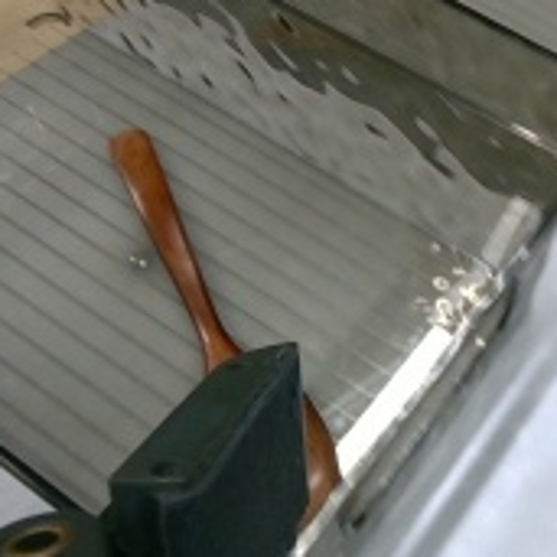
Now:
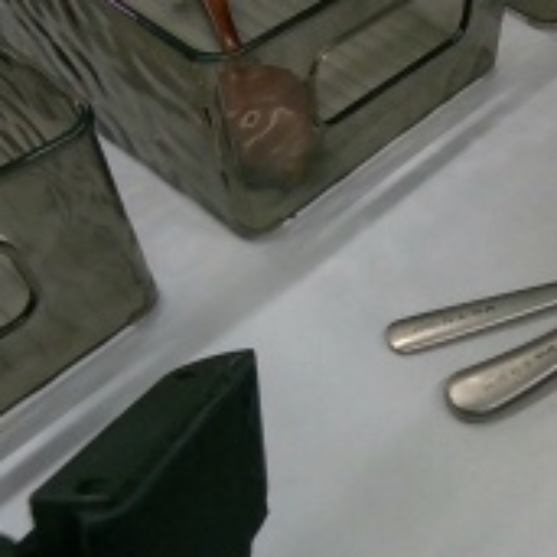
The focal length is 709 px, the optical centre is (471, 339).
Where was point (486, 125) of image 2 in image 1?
[531, 402]
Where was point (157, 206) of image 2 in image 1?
out of view
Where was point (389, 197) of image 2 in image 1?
[432, 540]
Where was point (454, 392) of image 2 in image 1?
out of view
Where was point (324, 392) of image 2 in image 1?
out of view
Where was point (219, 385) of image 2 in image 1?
on the gripper
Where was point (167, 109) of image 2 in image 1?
out of view
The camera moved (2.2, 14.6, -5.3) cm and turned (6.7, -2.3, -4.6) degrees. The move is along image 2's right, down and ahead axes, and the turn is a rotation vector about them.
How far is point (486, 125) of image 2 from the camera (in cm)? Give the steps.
In image 1: (531, 402)
Lens distortion: small
Corrected for the turn = (531, 402) rotated by (-6.7, 2.3, 4.6) degrees = (552, 493)
Shift in y = 493 − 125 = 368 px
Pixels from centre = 493 − 339 = 154 px
Depth = (focal length × move down − pixels from centre × move ahead) / shift = (709 × 14.6 − 154 × (-5.3)) / 368 = (10351.4 − (-816.2)) / 368 = 11167.6 / 368 = 30.3 cm
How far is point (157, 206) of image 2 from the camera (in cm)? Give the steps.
In image 1: out of view, so can't triangulate
Depth ≈ 25.9 cm
